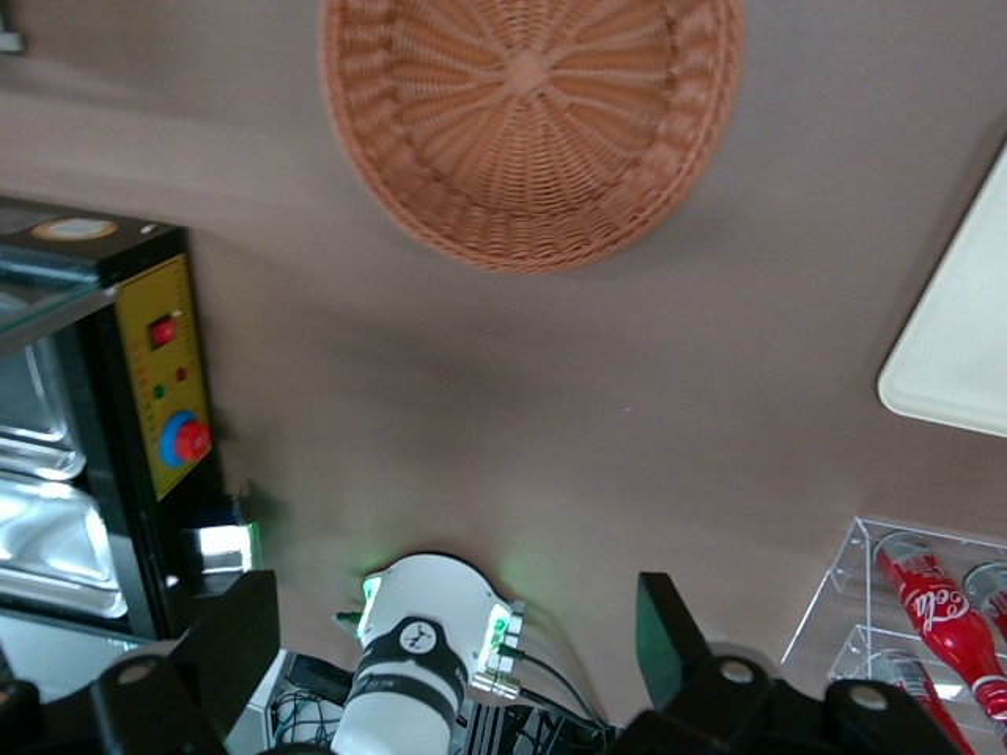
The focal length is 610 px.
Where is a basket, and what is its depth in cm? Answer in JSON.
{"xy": [526, 134], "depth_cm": 49.0}
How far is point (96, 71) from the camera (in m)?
0.53
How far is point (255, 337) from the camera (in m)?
0.63
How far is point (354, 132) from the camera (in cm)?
46.6
